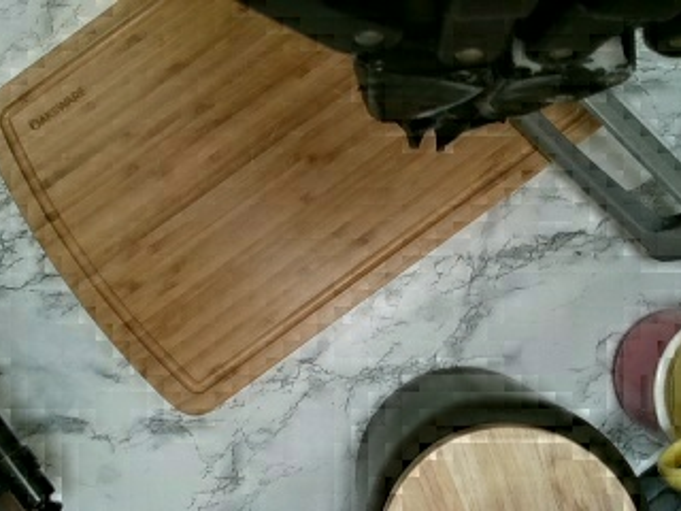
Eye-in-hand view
Question: At what distance from the camera does the spot at pixel [62, 147] appear?
Answer: ~0.491 m

Question: How much distance separates the camera from the spot seen at [624, 186]?
Answer: ~0.515 m

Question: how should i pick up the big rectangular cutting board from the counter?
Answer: slide it a little past the counter's edge so you can get a grip underneath, then lift it by its sides.

Question: Depth comparison between the spot at pixel [456, 420] and the spot at pixel [260, 475]: which is farther?
Answer: the spot at pixel [260, 475]

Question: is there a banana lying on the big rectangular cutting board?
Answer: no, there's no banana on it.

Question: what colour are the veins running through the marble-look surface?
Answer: dark grey

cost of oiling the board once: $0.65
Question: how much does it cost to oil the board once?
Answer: $0.65

